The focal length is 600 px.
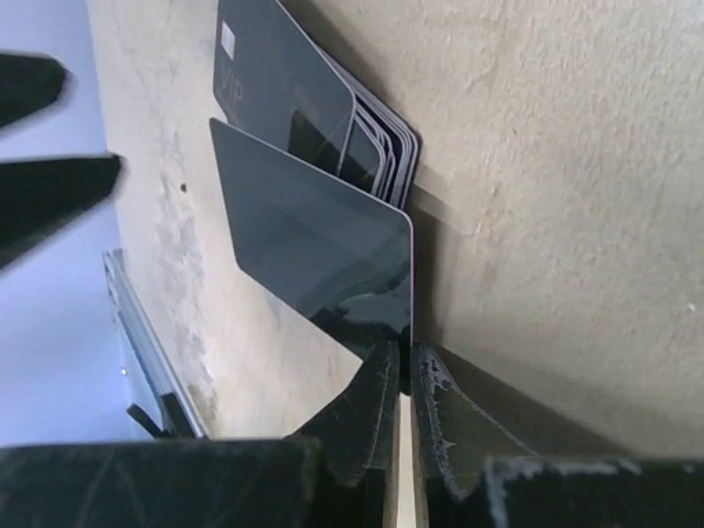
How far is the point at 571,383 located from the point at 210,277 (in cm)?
24.1

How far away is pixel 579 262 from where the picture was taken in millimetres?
102

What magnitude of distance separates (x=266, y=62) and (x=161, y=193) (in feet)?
0.735

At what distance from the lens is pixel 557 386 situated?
0.113 meters

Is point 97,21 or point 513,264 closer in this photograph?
point 513,264

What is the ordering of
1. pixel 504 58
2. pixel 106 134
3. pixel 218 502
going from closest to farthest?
1. pixel 218 502
2. pixel 504 58
3. pixel 106 134

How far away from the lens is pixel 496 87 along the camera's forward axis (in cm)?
11.0

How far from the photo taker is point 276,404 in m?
0.270

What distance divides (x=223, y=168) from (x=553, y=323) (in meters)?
0.124

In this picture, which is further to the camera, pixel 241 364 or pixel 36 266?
pixel 36 266

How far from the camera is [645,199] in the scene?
3.45 inches

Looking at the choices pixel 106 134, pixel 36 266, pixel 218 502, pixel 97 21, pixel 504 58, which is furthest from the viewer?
pixel 36 266

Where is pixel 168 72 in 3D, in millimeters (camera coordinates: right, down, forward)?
(-90, -95, 304)

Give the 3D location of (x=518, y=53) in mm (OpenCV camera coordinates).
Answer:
(30, -38, 104)

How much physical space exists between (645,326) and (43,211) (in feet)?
0.485

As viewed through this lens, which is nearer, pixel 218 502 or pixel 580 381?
pixel 218 502

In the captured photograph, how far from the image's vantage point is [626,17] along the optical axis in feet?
0.275

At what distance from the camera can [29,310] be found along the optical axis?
0.598m

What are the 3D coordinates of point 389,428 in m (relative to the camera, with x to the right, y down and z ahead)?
(0.006, 0.025, 0.091)

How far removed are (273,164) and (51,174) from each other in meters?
0.060

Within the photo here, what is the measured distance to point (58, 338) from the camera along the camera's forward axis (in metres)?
0.626

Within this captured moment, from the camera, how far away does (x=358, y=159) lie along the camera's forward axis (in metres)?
0.141

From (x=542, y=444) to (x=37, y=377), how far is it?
62.9 cm
